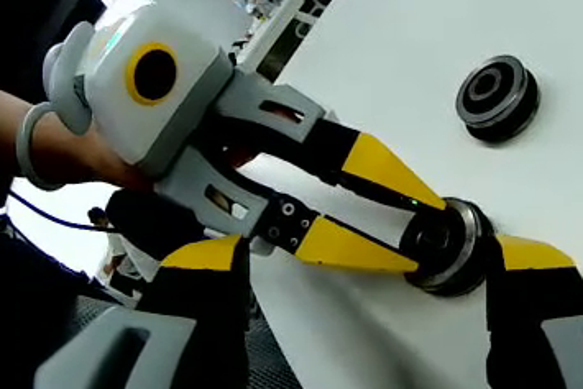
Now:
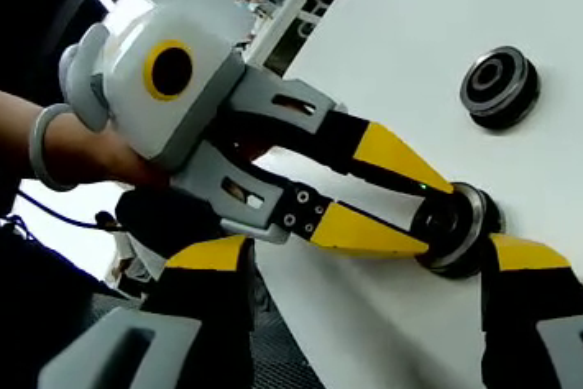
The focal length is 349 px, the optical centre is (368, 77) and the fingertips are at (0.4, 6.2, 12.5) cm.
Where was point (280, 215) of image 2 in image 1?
[264, 227]
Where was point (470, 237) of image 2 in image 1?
[462, 255]
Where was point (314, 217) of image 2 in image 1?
[299, 231]
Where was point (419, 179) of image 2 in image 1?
[410, 194]
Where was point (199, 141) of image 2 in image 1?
[184, 147]
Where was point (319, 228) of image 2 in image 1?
[304, 243]
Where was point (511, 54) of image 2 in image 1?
[510, 64]
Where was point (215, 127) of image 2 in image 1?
[202, 132]
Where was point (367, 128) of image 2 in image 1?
[356, 139]
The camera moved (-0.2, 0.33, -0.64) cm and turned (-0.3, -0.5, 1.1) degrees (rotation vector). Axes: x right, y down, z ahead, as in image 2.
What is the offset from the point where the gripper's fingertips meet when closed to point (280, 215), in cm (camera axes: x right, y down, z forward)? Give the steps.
Same point in image 1: (264, 227)
Lens distortion: too large to triangulate
Depth by eye ≈ 14.2 cm
Right of the camera ≈ -3.9 cm
Down from the camera ≈ 6.1 cm
Offset = (right, down, depth) − fingertips = (-3.9, 6.1, 14.2) − (0.4, 6.2, 12.5) = (-4.3, -0.1, 1.7) cm
If I closed now, would that point be between the fingertips? no
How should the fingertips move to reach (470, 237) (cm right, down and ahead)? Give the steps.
Same point in image 1: (462, 255)
Lens distortion: too large to triangulate
Depth by eye ≈ 12.4 cm
Right of the camera ≈ 4.1 cm
Down from the camera ≈ 6.3 cm
Offset = (right, down, depth) − fingertips = (4.1, 6.3, 12.4) − (0.4, 6.2, 12.5) = (3.7, 0.1, -0.1) cm
If I closed now, would that point be between the fingertips? maybe
